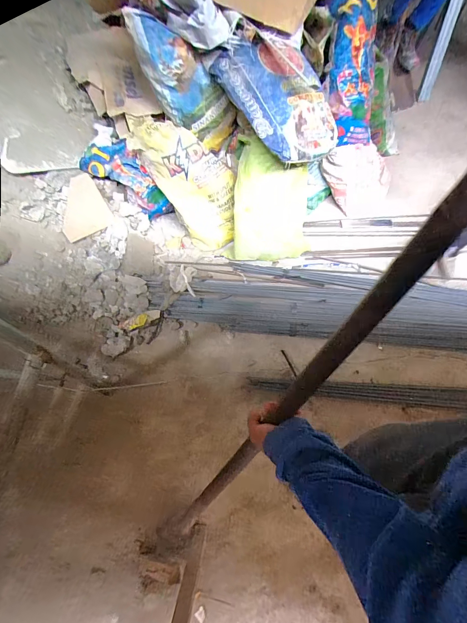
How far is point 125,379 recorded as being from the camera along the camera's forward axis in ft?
4.228

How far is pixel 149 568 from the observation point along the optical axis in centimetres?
92.0

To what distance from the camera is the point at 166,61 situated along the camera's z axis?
108.6 centimetres

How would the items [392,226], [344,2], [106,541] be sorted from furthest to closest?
[392,226] → [344,2] → [106,541]

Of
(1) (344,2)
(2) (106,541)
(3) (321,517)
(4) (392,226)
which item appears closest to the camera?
(3) (321,517)

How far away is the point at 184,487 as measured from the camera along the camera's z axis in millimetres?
1115

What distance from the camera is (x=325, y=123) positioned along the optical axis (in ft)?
3.893

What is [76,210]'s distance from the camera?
142.3cm

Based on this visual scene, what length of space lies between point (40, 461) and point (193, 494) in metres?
0.592

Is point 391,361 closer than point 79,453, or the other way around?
point 79,453

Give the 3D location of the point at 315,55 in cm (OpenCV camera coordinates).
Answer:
(34.1, -106.2, 128.0)

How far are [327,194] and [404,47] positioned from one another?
4.446 ft

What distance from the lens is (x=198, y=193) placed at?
1.417 metres

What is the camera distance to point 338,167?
1.515 m

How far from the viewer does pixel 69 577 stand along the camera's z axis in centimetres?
100.8

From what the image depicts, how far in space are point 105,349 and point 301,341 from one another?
32.63 inches

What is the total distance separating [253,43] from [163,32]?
31.5 cm

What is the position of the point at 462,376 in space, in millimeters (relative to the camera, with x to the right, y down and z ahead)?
(932, 264, 1271)

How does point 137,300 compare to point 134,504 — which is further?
point 137,300

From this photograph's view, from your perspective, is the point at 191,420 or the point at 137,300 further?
the point at 137,300

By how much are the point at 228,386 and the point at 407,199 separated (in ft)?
4.505

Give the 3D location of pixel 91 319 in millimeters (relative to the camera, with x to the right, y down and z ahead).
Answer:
(-639, 34, 1426)

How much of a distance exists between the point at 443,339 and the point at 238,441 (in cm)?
97.1
